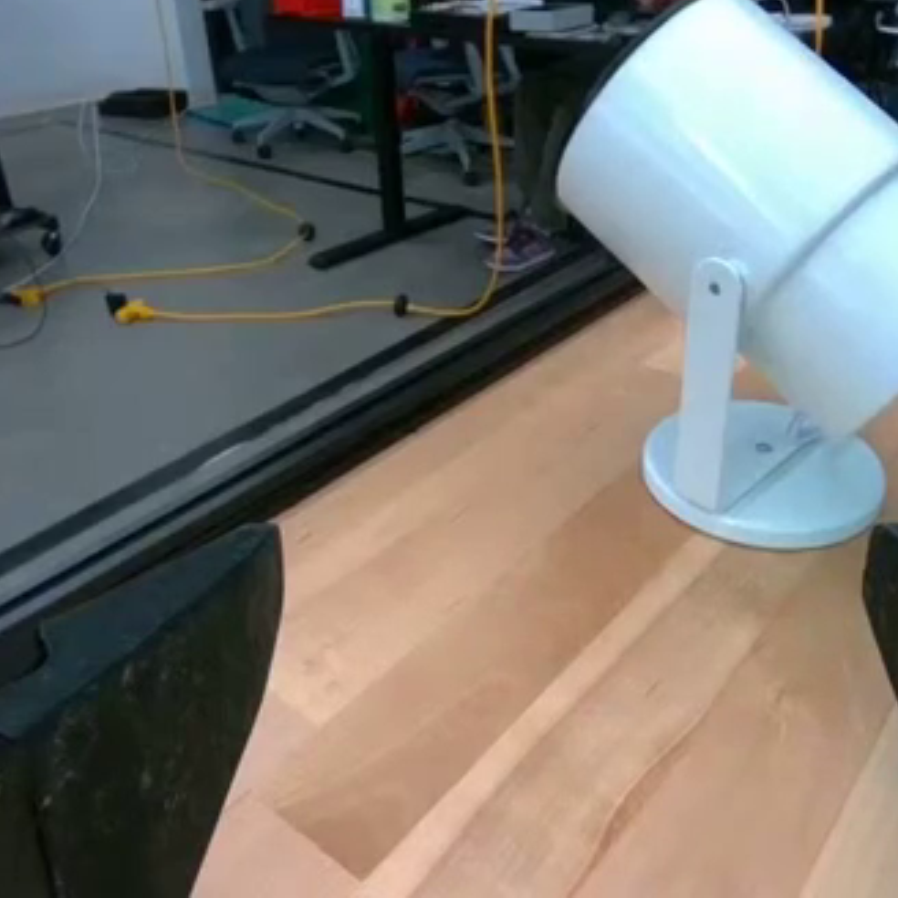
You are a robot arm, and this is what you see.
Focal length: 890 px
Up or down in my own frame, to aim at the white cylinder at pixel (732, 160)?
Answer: up
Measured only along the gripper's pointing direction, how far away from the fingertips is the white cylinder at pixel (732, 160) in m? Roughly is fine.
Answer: 0.22
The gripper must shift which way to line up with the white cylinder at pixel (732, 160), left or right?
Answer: right
